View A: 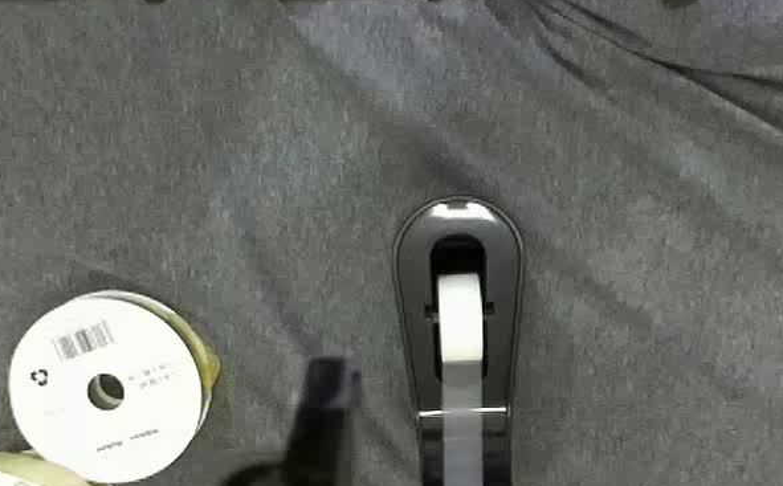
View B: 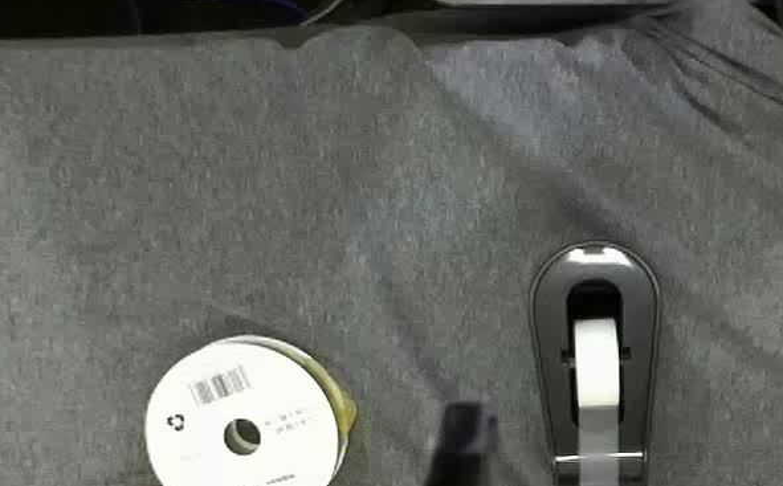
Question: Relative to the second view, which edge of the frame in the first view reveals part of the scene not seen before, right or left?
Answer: right

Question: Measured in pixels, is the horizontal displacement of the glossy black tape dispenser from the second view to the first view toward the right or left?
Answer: left

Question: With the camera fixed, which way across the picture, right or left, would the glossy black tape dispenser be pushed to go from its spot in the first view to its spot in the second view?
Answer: right

